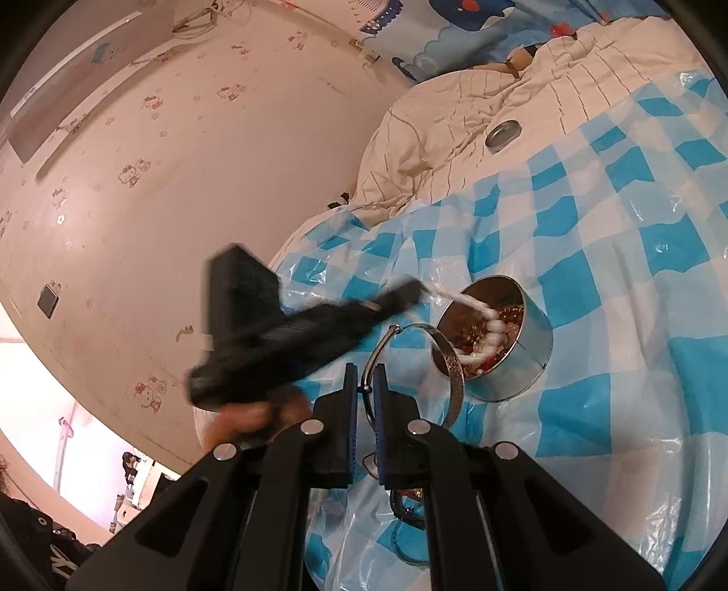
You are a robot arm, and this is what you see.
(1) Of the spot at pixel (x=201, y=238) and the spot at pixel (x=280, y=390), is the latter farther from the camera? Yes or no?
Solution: No.
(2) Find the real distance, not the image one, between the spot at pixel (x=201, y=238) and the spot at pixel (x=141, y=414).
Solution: About 0.580 meters, straight-line.
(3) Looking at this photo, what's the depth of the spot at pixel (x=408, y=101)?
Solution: Depth: 0.773 meters.
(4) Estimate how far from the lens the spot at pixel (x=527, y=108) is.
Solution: It's about 0.440 meters away.
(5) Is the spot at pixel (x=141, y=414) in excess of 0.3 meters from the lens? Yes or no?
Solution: Yes.
